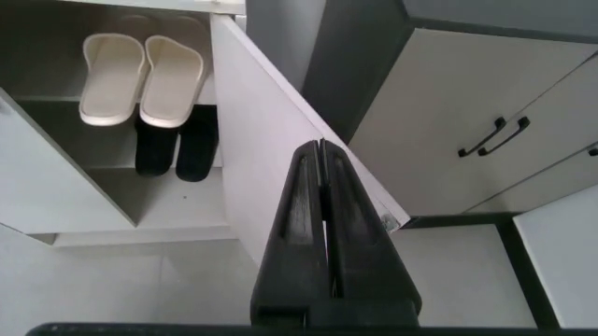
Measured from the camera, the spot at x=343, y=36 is 0.55m away.
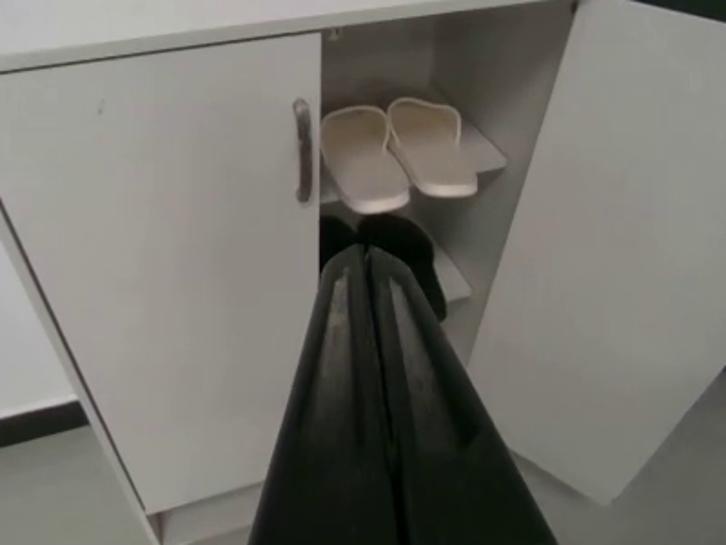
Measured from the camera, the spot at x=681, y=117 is 0.48m away.
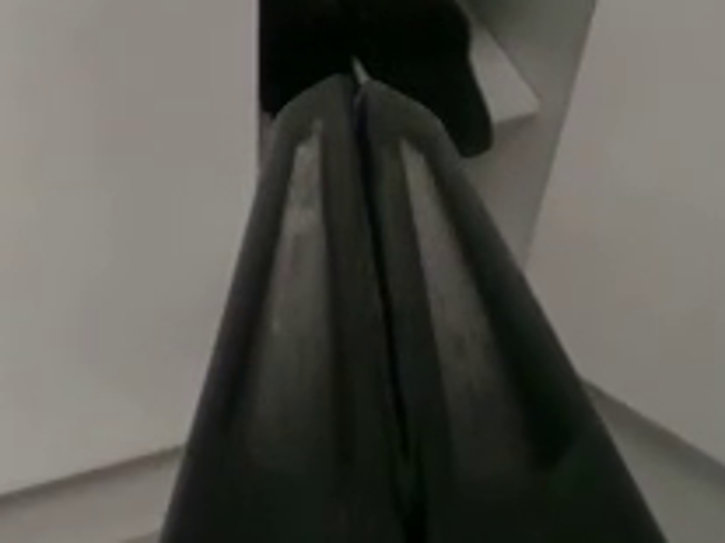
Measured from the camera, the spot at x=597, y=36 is 0.69m away.
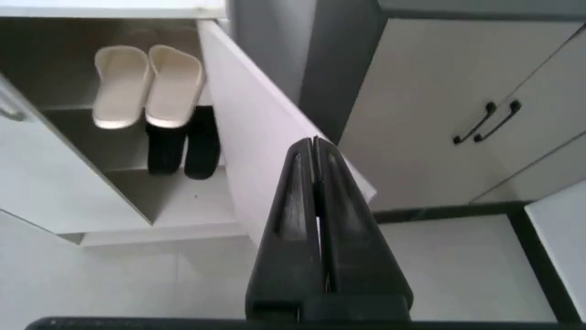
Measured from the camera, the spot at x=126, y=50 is 0.55m away.
